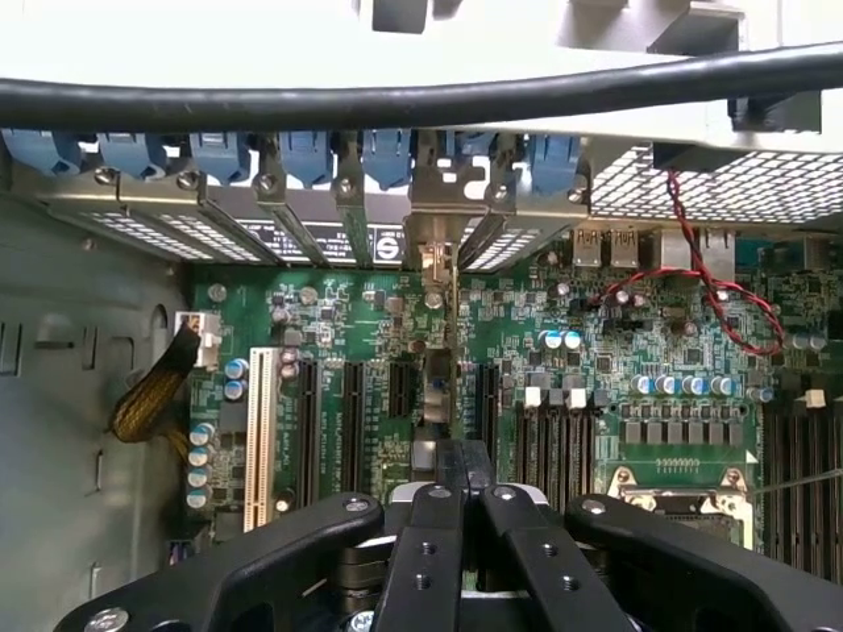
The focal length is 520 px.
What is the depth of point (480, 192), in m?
0.137
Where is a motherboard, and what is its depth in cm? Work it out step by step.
Location: (622, 395)
Edge pixels: (191, 387), (833, 412)
Size in pixels = sqrt((833 - 191)^2 + (412 - 387)^2) = 642 px
Actual size: about 30.5 cm
Distance from the camera = focal length * actual size / size in pixels = 520 * 30.5 / 642 = 24.7 cm
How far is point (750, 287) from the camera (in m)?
0.257
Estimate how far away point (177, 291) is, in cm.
23.7
